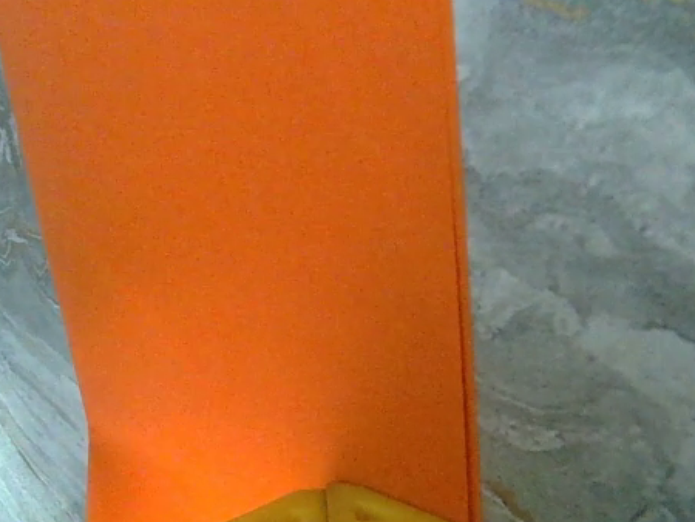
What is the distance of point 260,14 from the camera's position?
77mm

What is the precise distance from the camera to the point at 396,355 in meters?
0.076

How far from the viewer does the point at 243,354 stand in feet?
0.315

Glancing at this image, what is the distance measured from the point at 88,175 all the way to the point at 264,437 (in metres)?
0.059

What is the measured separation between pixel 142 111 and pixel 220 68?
21 mm

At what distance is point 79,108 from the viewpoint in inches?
4.29

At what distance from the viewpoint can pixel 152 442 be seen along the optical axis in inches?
4.89

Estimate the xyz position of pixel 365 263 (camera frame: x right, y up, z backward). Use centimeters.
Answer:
(0.2, 0.0, -7.6)

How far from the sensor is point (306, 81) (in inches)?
2.94

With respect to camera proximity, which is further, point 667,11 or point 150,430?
point 150,430

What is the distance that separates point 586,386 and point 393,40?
42mm

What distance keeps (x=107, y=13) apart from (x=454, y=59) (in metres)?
0.063

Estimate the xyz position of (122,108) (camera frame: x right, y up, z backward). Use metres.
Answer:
(-0.038, 0.025, -0.100)

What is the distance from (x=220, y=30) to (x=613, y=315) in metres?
0.061

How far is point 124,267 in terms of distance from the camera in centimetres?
11.2

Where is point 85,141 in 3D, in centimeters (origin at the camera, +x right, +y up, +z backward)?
(-4.8, 2.2, -11.0)

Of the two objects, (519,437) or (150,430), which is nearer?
(519,437)

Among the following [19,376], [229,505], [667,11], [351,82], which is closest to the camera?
[667,11]

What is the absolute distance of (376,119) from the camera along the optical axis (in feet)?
0.229

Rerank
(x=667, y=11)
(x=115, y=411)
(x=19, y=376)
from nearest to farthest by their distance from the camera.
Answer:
(x=667, y=11), (x=115, y=411), (x=19, y=376)

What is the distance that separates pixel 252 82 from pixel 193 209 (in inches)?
0.95

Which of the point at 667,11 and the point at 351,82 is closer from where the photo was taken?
the point at 667,11

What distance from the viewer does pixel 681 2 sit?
0.049m
